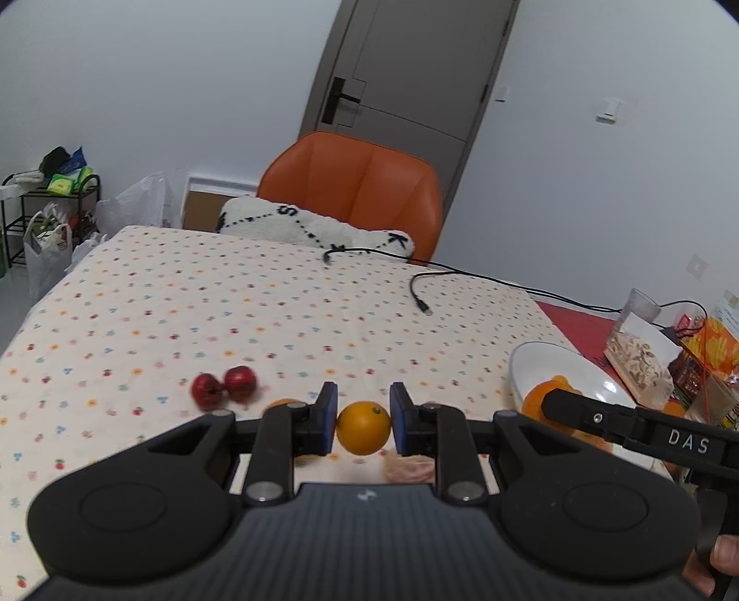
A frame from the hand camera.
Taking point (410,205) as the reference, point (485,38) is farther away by 47.0 cm.
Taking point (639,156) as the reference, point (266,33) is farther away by 39.6 cm.
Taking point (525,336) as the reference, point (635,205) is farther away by 30.5 cm.
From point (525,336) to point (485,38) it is 173.2 cm.
